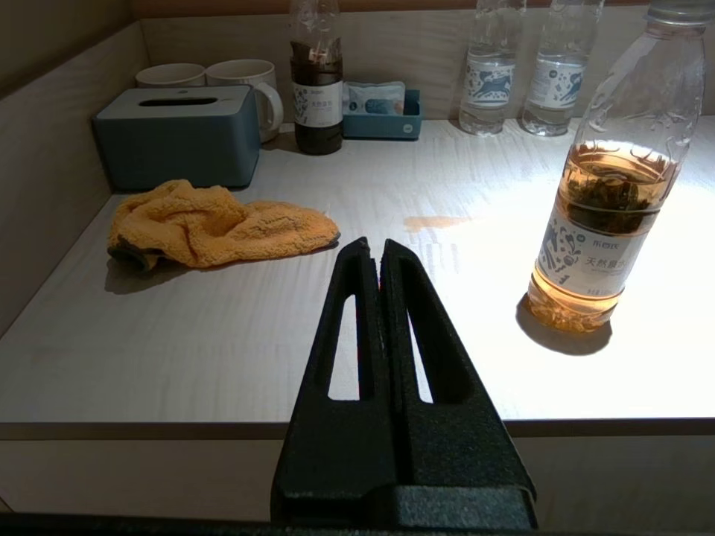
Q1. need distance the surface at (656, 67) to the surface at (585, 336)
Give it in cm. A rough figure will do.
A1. 19 centimetres

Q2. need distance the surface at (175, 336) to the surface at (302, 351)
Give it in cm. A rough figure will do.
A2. 10 centimetres

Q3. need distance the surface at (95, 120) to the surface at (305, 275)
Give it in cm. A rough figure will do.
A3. 29 centimetres

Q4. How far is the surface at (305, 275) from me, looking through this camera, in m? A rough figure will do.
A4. It's roughly 0.44 metres from the lens.

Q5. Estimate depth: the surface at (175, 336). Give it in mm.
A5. Its depth is about 380 millimetres.

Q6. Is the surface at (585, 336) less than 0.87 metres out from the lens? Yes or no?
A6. yes

